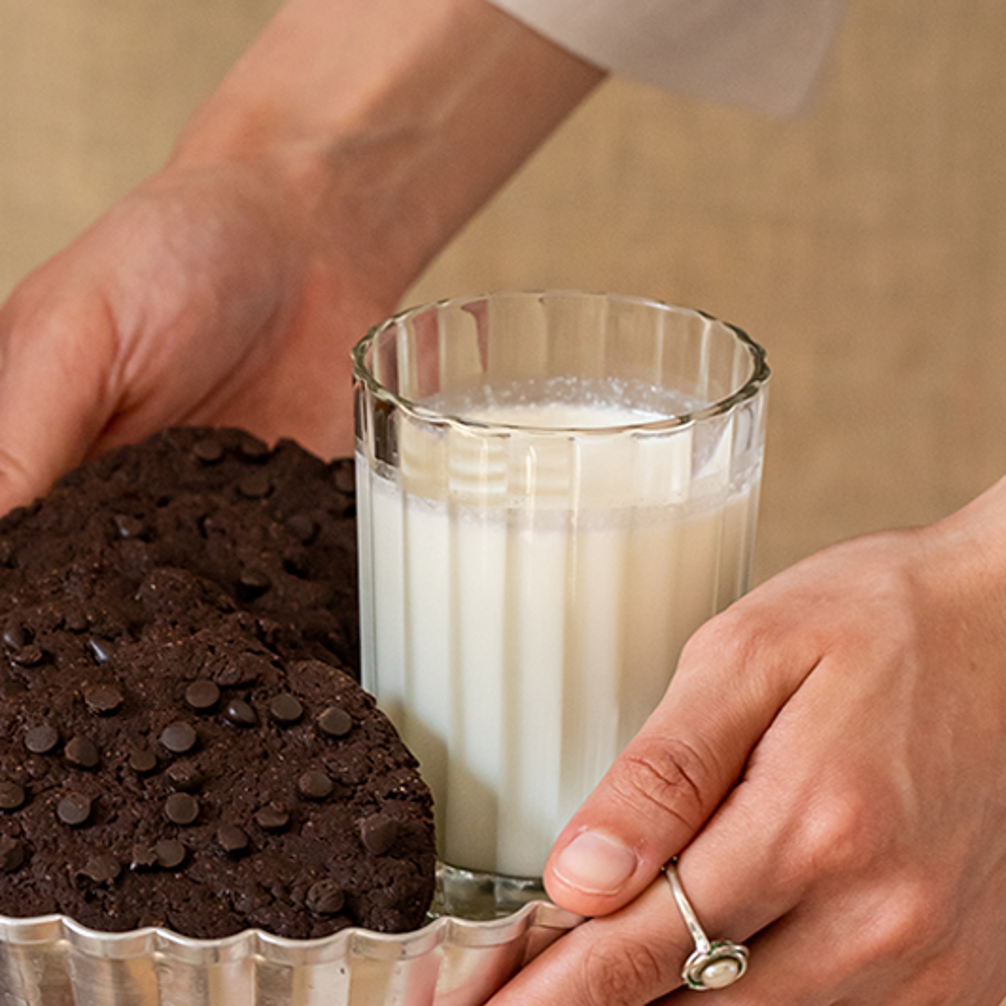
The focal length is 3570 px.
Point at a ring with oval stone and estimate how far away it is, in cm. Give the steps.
Position in the image: (708, 950)
Edge pixels: (666, 867), (725, 989)
Size in pixels = √((725 − 666)² + (989 − 867)²) = 136 px
True size ≈ 2.3 cm
Depth = focal length × true size / size in pixels = 3570 × 2.3 / 136 = 60.4 cm
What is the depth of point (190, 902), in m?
0.588
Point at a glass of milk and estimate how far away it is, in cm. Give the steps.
Position in the image: (541, 547)
Edge pixels: (462, 910), (598, 297)
Size in pixels = √((598 − 462)² + (910 − 297)²) = 628 px
True size ≈ 11.2 cm
Depth = focal length × true size / size in pixels = 3570 × 11.2 / 628 = 63.7 cm
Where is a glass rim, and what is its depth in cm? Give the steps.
Position in the image: (560, 432)
Edge pixels: (356, 364), (768, 371)
Size in pixels = √((768 − 356)² + (371 − 364)²) = 412 px
True size ≈ 7.3 cm
Depth = focal length × true size / size in pixels = 3570 × 7.3 / 412 = 63.3 cm
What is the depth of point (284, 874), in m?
0.588
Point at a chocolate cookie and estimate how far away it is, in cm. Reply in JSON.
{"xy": [116, 736], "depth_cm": 61.3}
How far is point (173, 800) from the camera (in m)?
0.597
